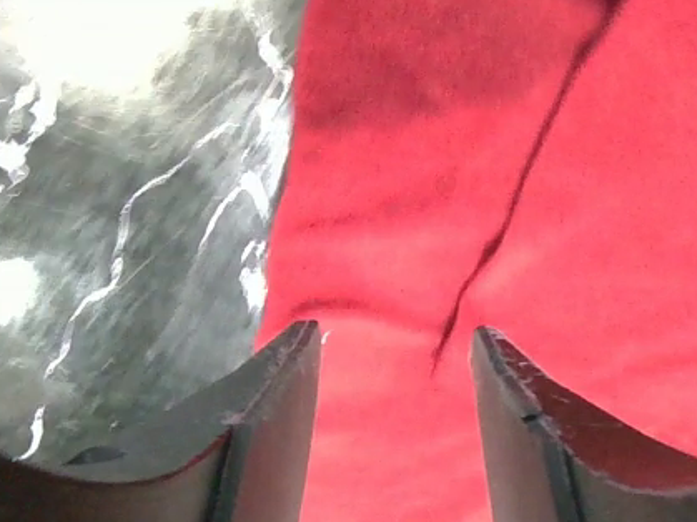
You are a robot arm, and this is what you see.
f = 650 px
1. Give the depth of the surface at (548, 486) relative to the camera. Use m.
about 0.078 metres
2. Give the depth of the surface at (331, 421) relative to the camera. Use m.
about 0.254 metres
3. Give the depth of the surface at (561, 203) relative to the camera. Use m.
about 0.186 metres
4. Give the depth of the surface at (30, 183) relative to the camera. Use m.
about 0.191 metres
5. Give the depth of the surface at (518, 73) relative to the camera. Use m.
about 0.160 metres
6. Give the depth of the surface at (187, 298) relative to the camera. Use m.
about 0.218 metres
